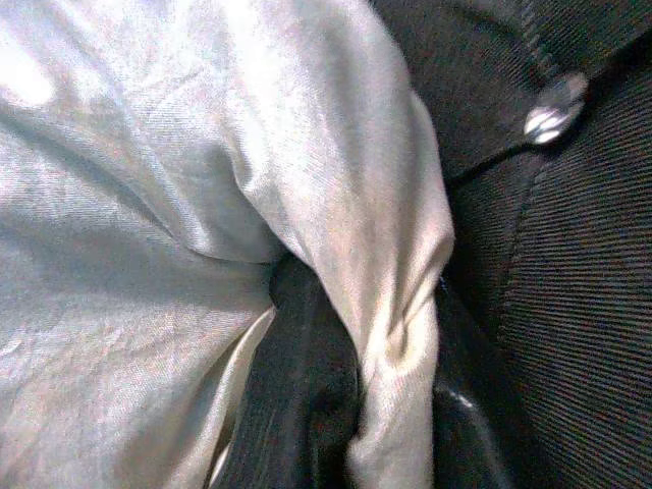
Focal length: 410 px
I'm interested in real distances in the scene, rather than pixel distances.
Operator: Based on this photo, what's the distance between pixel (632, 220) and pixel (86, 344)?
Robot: ~10.5 cm
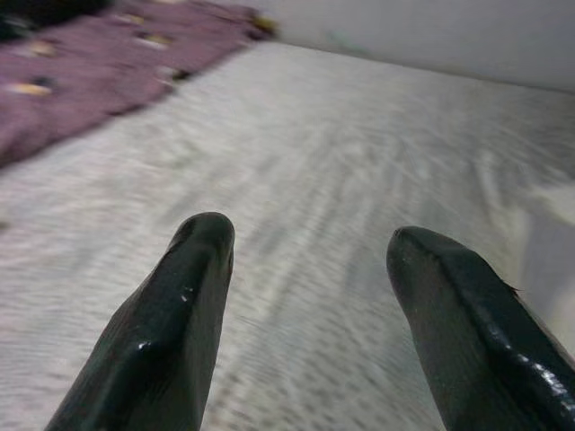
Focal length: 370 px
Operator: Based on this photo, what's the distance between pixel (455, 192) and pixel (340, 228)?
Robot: ~26.1 cm
